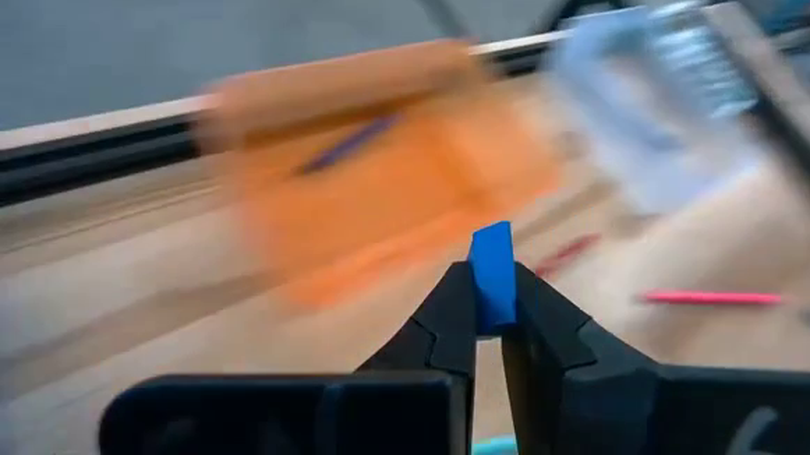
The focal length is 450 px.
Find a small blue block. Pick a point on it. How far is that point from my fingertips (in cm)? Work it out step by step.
Where the fingertips would meet: pixel (491, 286), depth ≈ 11.0 cm
Small blue block: pixel (491, 251), depth ≈ 9.5 cm
Ahead = object depth - fingertip depth = 9.5 - 11.0 = -1.5 cm
Right of the fingertips ≈ -0.1 cm
Down from the fingertips ≈ -1.0 cm
Total distance = sqrt(ahead^2 + right^2 + down^2) = sqrt((-1.5)^2 + (-0.1)^2 + (-1.0)^2) = 1.8 cm
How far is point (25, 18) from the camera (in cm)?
114.2
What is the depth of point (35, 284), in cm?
20.8
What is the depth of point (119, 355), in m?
0.21
